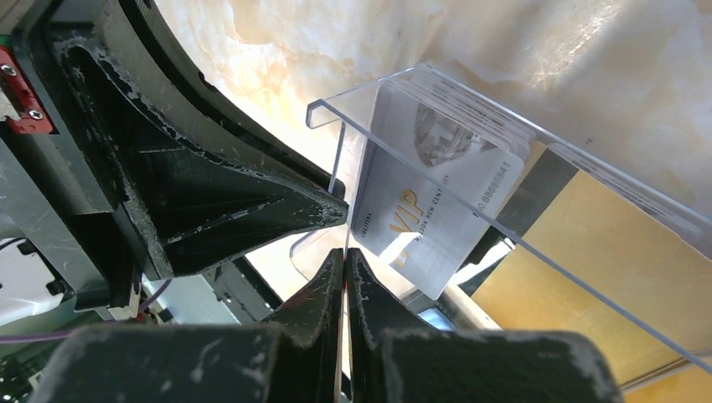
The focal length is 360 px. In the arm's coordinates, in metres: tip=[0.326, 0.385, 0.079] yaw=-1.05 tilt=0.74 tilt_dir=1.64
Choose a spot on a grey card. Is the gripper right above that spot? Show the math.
Grey card: at (437, 215)
Spot straight below the gripper: (386, 223)
Gap right in the picture ≈ 0.026 m
Gap up in the picture ≈ 0.016 m
Picture right, in the arm's axes = (cos(yaw), sin(yaw)) = (cos(-1.05), sin(-1.05)) = (0.498, -0.867)
Picture up, in the arm's axes = (-sin(yaw), cos(yaw)) = (0.867, 0.498)
Move = gap right * picture right + gap up * picture up = 0.026 * (0.498, -0.867) + 0.016 * (0.867, 0.498) = (0.027, -0.015) m
New position = tip + move = (0.326, 0.385) + (0.027, -0.015) = (0.353, 0.370) m
Length of the move = sqrt(0.027^2 + (-0.015)^2) = 0.031 m
Lined up (within 0.02 m)? 0.031 >= 0.02, so no
